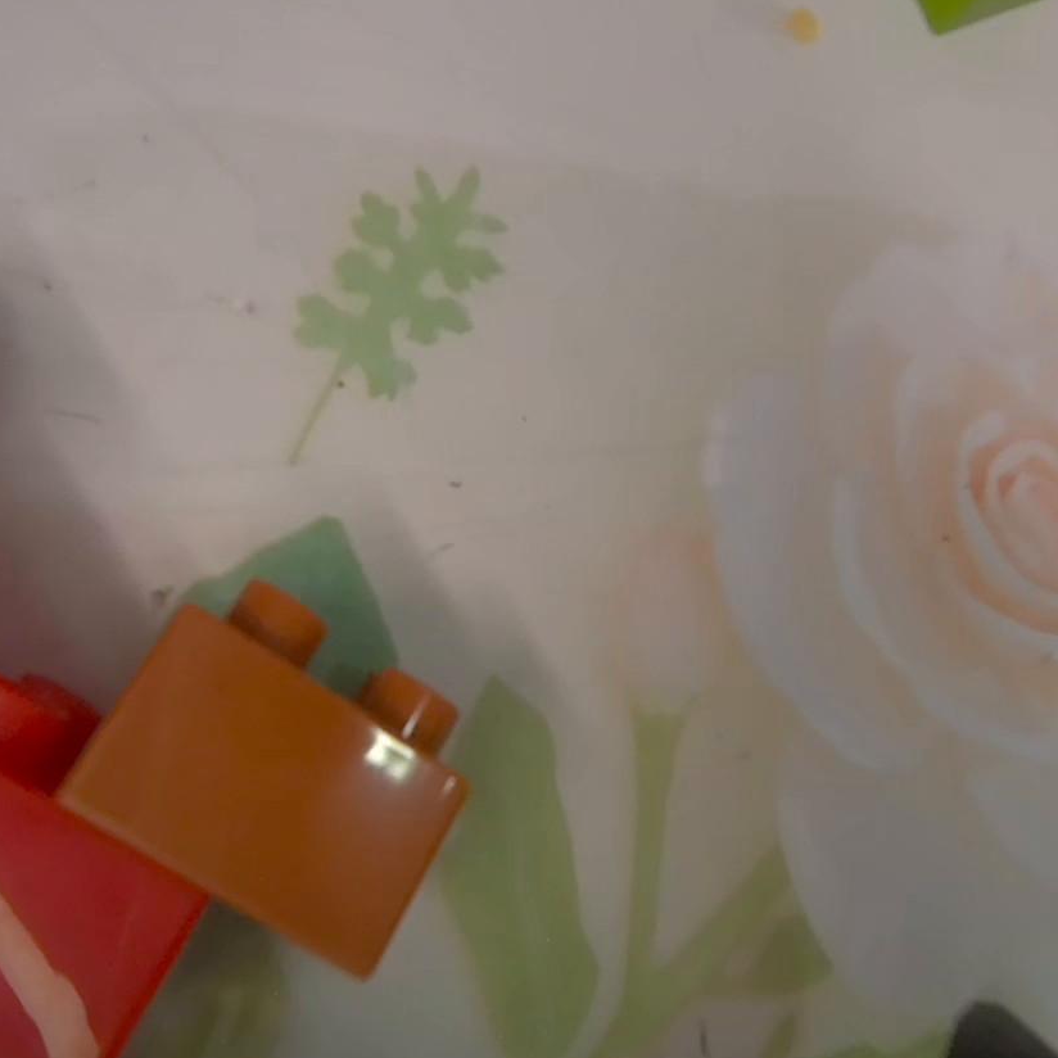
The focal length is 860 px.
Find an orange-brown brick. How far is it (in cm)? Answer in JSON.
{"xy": [285, 792], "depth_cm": 8.2}
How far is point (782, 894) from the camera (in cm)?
12.4
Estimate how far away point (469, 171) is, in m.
0.126
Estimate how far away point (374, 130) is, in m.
0.123
